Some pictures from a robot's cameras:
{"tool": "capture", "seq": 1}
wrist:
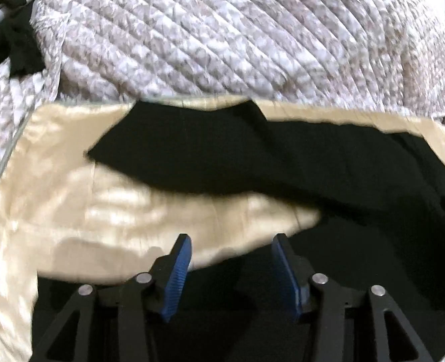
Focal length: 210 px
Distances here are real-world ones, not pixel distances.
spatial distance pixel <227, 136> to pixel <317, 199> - 131 mm
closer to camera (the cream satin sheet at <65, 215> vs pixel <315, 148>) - the cream satin sheet at <65, 215>
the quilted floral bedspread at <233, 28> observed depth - 295 mm
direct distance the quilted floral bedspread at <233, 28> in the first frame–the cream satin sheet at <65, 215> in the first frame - 383 mm
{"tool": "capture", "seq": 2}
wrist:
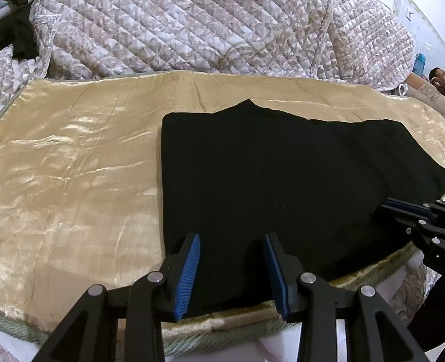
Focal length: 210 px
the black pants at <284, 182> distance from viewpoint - 161 mm
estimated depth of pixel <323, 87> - 433 mm
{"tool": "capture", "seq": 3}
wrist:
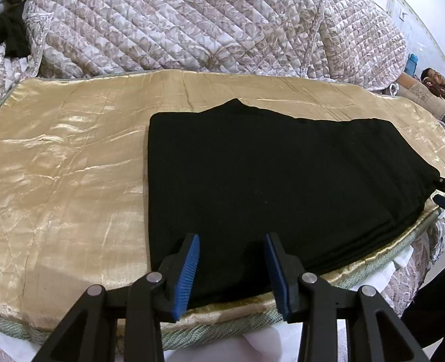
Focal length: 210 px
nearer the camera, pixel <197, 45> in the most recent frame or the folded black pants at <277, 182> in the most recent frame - the folded black pants at <277, 182> in the most recent frame
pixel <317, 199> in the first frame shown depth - 187 mm
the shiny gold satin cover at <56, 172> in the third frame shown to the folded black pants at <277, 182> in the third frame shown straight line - 223 mm
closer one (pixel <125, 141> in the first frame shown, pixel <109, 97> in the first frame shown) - pixel <125, 141> in the first frame shown
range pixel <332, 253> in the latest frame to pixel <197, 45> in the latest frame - 502 mm
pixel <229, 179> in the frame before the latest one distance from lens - 159 mm
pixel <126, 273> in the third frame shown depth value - 106 mm
